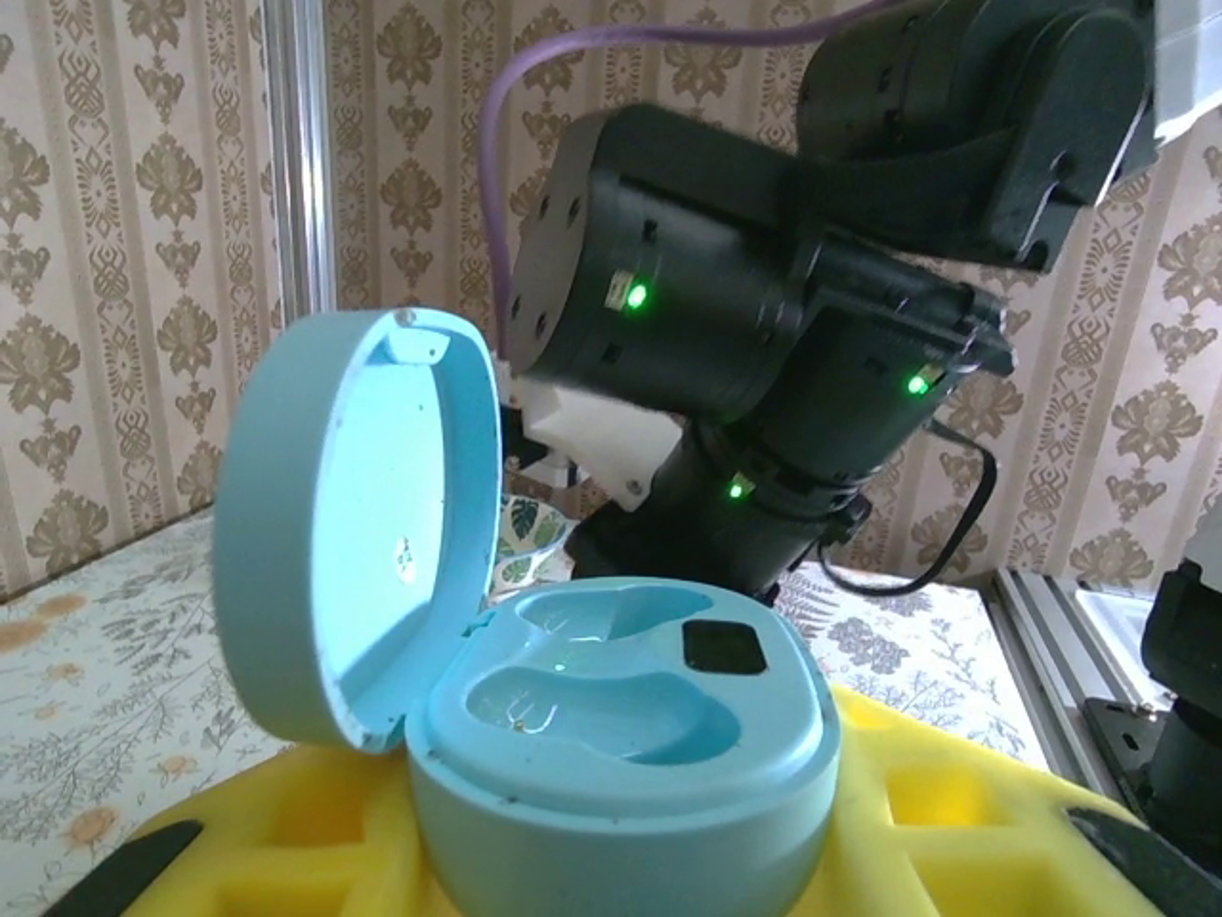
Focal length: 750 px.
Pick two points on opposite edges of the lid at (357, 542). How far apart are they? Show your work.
Actual size ~ 3.7 cm
Edges: (357, 312), (357, 747)
Size in pixels = 747 - 312 = 435 px
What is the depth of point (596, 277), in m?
0.164
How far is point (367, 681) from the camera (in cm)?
7.2
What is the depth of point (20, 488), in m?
0.543
